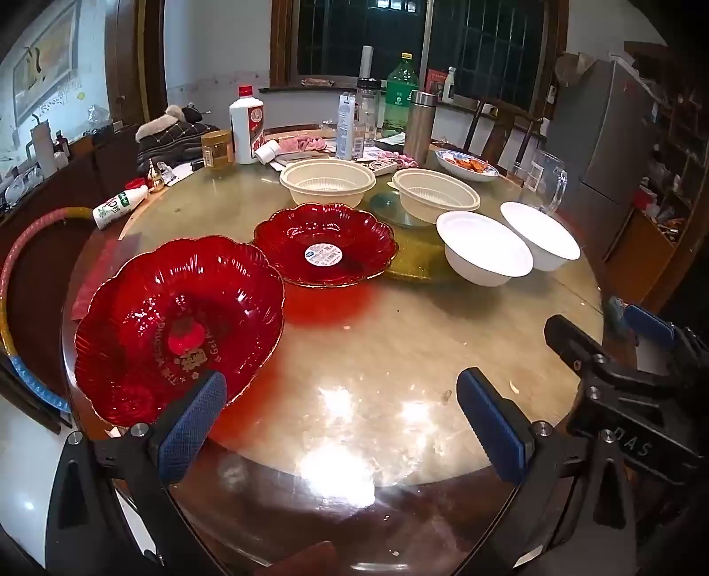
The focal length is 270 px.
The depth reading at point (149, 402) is 17.3 centimeters.
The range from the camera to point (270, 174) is 55.5 centimeters.
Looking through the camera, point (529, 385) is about 24.5 centimeters away.
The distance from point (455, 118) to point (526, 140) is 56.8 centimeters.
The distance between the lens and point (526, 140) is 100.0 centimeters.
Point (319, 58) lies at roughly 129.9 centimeters from the camera.
